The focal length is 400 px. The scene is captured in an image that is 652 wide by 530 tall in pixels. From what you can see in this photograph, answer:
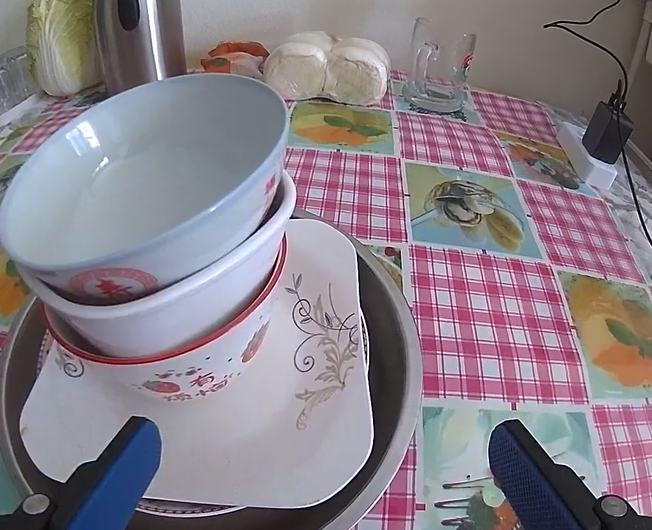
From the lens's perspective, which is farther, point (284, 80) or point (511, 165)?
point (284, 80)

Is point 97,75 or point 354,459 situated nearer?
point 354,459

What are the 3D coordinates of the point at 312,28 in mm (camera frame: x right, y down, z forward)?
(-22, -405, 589)

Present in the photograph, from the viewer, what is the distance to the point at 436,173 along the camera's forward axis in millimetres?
367

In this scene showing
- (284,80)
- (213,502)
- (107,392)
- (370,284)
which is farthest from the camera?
(284,80)

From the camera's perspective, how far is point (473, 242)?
301mm

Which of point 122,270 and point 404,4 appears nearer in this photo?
point 122,270

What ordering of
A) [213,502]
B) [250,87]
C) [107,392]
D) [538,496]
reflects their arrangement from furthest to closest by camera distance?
[107,392]
[250,87]
[213,502]
[538,496]

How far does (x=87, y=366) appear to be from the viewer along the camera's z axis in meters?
0.180

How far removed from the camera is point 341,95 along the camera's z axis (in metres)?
0.457

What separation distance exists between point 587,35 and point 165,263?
0.778 meters

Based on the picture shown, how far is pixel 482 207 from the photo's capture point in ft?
1.105

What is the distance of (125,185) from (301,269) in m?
0.113

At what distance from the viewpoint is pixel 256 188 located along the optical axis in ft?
0.362

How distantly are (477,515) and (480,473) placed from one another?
0.079 feet

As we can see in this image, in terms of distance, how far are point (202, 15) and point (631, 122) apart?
0.666 m

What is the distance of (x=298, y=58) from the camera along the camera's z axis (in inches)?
16.61

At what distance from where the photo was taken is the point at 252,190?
10.8 centimetres

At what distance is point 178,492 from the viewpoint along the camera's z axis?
13.1 centimetres

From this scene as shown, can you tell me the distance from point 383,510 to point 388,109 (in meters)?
0.442

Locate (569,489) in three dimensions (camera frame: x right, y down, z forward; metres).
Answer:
(0.054, 0.047, 0.064)

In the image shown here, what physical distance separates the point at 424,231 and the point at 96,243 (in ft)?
0.789

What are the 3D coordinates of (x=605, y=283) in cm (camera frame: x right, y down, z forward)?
(24.4, 0.9, 28.4)
